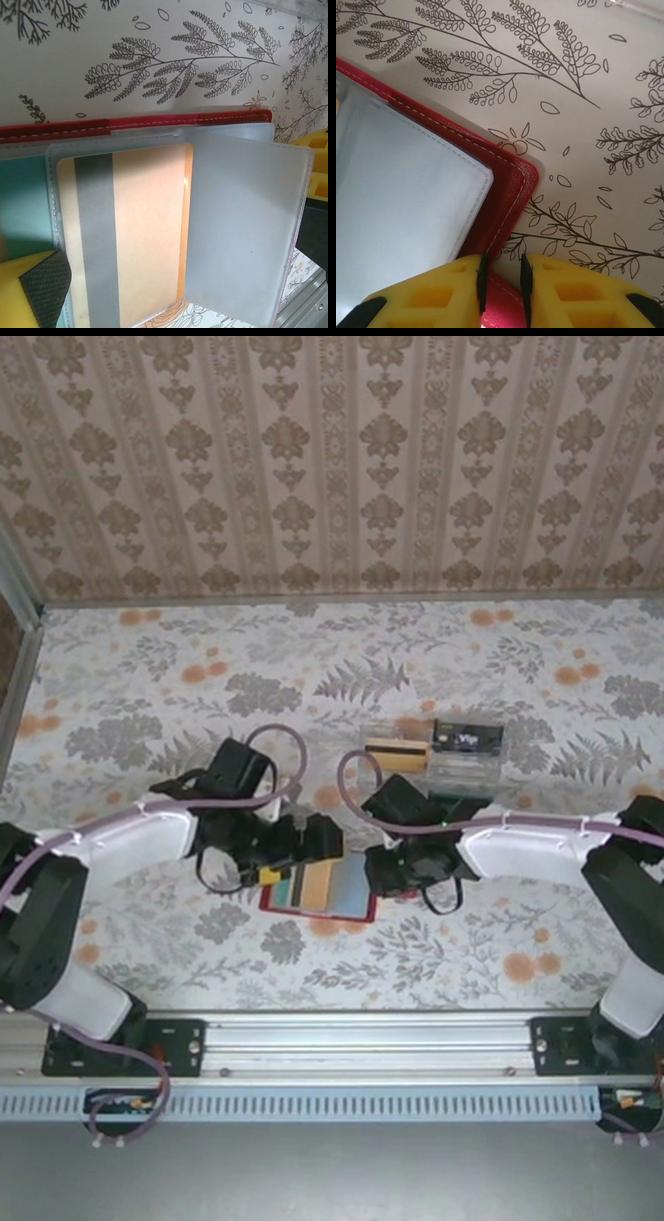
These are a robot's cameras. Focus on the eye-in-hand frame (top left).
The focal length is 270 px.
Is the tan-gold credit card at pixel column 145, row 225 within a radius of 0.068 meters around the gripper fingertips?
Yes.
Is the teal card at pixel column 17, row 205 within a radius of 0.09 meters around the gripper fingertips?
Yes.
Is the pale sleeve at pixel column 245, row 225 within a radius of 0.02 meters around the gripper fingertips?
No.
